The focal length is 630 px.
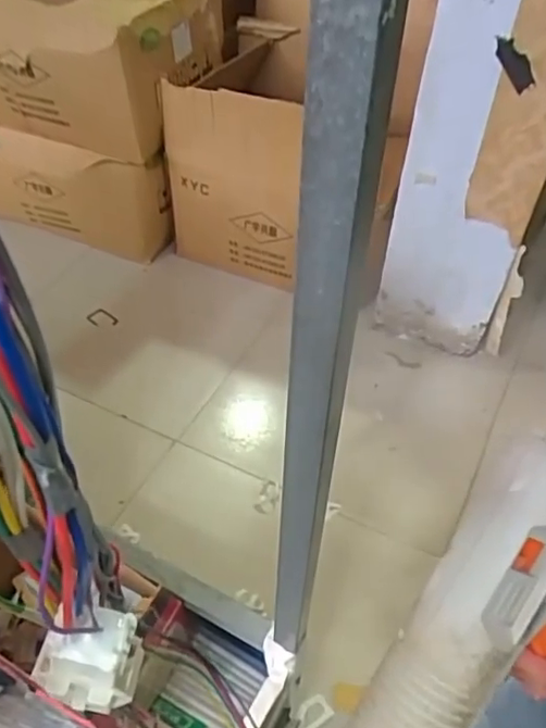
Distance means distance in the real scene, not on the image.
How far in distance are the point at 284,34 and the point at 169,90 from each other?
37.9 centimetres

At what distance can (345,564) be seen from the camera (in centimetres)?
118.1

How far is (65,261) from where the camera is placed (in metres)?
1.710

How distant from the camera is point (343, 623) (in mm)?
1143

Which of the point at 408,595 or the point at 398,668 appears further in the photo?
the point at 408,595

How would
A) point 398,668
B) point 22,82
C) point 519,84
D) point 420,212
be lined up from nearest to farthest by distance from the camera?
point 398,668 → point 519,84 → point 420,212 → point 22,82

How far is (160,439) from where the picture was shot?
1.353m

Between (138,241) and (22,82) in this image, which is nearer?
(22,82)

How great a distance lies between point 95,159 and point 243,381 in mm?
663

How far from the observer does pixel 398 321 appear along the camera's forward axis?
1546 millimetres

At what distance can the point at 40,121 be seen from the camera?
61.45 inches

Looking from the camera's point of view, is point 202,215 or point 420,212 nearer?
point 420,212

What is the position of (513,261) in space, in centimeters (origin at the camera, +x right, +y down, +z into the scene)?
(49.1, -20.8, 132.5)

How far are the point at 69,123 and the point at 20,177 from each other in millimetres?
253

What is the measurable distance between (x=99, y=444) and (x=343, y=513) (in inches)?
20.90

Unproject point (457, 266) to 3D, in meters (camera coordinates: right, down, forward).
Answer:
(0.399, -0.209, 1.400)

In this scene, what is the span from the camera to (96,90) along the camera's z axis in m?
1.418

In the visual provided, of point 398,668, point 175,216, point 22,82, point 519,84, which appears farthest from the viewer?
point 175,216

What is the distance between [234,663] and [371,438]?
0.617m

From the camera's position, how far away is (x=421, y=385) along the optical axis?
1509 millimetres

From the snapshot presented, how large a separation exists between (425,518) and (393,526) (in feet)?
0.213

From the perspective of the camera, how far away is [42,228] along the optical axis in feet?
5.733

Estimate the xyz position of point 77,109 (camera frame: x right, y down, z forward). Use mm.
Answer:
(-452, -587, 1478)
